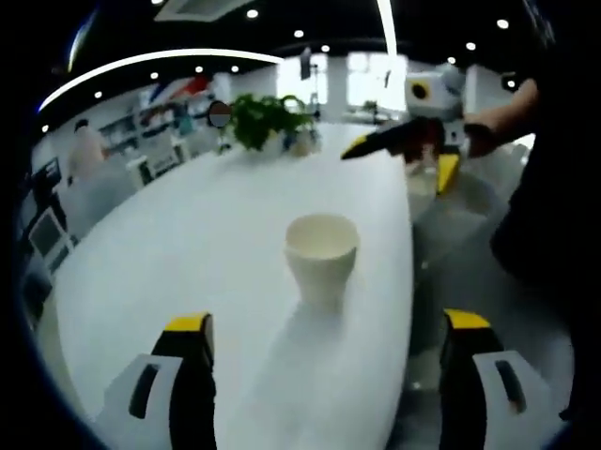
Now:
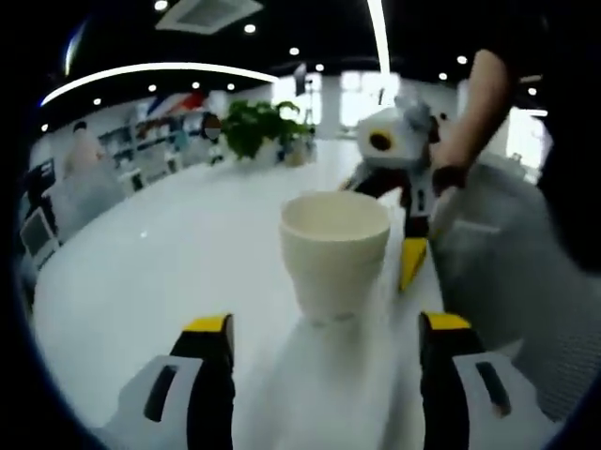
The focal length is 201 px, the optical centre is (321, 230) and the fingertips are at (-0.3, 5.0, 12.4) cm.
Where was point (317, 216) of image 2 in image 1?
[311, 236]
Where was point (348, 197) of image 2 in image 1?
[333, 219]
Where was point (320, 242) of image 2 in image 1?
[310, 259]
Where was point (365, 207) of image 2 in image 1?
[343, 229]
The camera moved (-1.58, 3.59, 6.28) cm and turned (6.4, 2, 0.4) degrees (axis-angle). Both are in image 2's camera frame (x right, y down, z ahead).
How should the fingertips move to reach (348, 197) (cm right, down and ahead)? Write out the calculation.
Same point in image 1: (333, 219)
Lens distortion: small
With the camera's turn undone = (333, 219) rotated by (-6.4, -2, -0.4) degrees = (326, 241)
Shift in y = 241 - 197 = 44 px
Pixels from centre = 241 - 230 = 11 px
Depth = (focal length · move down - pixels from centre · move ahead) / shift = (201 · 3.59 - 11 · 6.28) / 44 = (721.59 - 69.08) / 44 = 652.51 / 44 = 14.8 cm
Right of the camera = (x - centre x) · depth / focal length = (348 - 321) · 14.8 / 201 = 2.0 cm
Down from the camera = (y - centre y) · depth / focal length = (197 - 230) · 14.8 / 201 = -2.4 cm
From the fingertips = (right, down, depth) - fingertips = (2.0, -2.4, 14.8) - (-0.3, 5.0, 12.4) = (2.3, -7.4, 2.4) cm
Is that point where the fingertips would close? no
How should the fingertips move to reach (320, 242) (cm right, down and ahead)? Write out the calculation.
Same point in image 1: (310, 259)
Lens distortion: small
With the camera's turn undone = (310, 259) rotated by (-6.4, -2, -0.4) degrees = (303, 283)
Shift in y = 283 - 242 = 41 px
Pixels from centre = 283 - 230 = 53 px
Depth = (focal length · move down - pixels from centre · move ahead) / shift = (201 · 3.59 - 53 · 6.28) / 41 = (721.59 - 332.84) / 41 = 388.75 / 41 = 9.5 cm
Right of the camera = (x - centre x) · depth / focal length = (320 - 321) · 9.5 / 201 = 0.0 cm
Down from the camera = (y - centre y) · depth / focal length = (242 - 230) · 9.5 / 201 = 0.6 cm
From the fingertips = (right, down, depth) - fingertips = (0.0, 0.6, 9.5) - (-0.3, 5.0, 12.4) = (0.3, -4.4, -2.9) cm
Is that point where the fingertips would close? no
